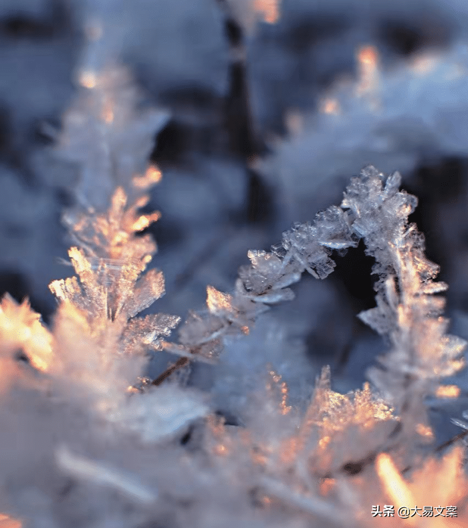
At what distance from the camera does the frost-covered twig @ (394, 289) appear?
0.054 m.
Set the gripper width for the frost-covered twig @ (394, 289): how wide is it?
0.018 m.
